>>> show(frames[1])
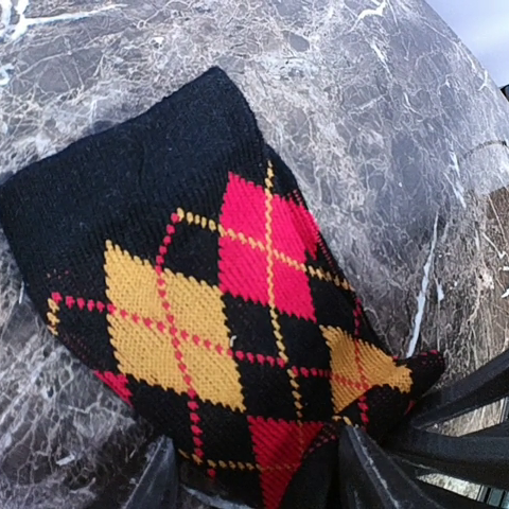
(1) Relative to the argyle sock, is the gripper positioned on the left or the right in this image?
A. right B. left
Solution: A
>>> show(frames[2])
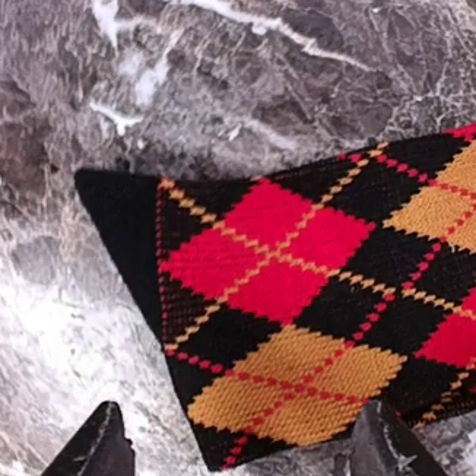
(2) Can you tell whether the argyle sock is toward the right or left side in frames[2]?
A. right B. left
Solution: A
